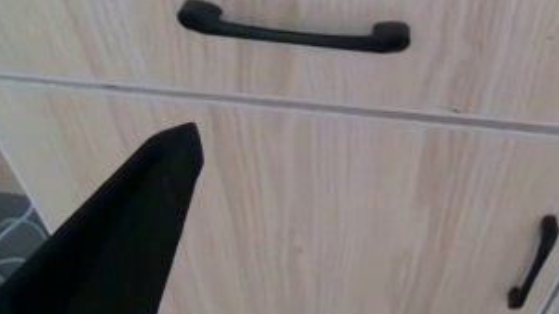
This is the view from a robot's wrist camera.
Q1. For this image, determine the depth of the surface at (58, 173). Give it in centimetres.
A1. 47.6 centimetres

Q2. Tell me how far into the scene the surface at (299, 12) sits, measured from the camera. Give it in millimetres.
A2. 324 millimetres

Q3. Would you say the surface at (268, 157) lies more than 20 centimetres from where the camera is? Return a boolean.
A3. True

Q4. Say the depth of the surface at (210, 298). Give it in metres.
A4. 0.591 metres

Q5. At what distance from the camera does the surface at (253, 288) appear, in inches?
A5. 22.2 inches

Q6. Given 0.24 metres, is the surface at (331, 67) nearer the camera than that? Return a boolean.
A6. False

